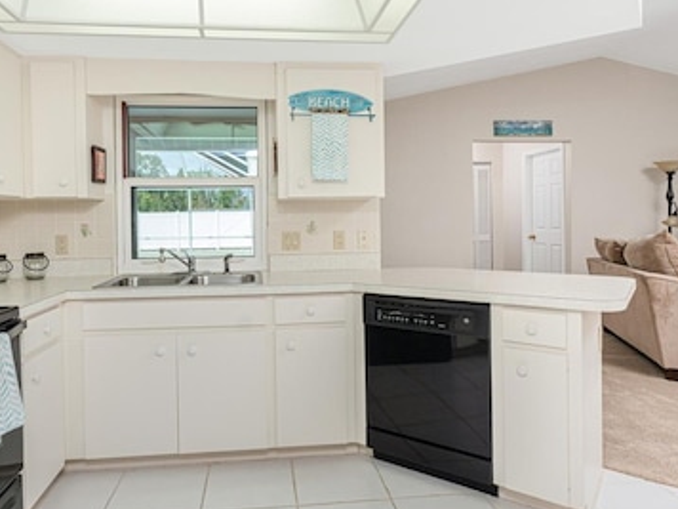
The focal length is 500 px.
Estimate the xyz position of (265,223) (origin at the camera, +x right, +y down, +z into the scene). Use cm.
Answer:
(-47, -19, 306)

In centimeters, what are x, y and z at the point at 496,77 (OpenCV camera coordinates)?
(155, -179, 506)

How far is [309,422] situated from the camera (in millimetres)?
2500

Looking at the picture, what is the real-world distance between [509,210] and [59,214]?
19.0ft

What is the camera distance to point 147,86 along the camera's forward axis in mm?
2647

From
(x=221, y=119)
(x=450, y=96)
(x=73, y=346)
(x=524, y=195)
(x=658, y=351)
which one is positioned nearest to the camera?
(x=73, y=346)

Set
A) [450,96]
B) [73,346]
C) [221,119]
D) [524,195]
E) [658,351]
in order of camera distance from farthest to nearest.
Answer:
1. [524,195]
2. [450,96]
3. [658,351]
4. [221,119]
5. [73,346]

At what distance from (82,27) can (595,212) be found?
5348mm

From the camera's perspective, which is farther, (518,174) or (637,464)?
(518,174)

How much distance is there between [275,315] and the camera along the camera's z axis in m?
2.44

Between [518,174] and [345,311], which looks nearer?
[345,311]

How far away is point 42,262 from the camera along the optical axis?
2.68m

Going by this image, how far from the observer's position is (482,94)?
17.7ft

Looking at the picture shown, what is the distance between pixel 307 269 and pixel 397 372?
36.2 inches

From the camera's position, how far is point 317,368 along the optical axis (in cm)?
249

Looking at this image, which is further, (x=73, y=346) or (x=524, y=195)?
(x=524, y=195)

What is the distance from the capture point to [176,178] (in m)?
3.00

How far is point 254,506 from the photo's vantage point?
6.98 feet

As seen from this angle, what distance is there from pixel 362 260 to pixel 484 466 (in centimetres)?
132

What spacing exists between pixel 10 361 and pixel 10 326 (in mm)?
159

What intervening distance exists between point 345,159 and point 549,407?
1.57 meters

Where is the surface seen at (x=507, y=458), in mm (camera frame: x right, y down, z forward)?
(675, 825, 2171)

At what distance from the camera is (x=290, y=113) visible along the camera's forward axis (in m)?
2.78
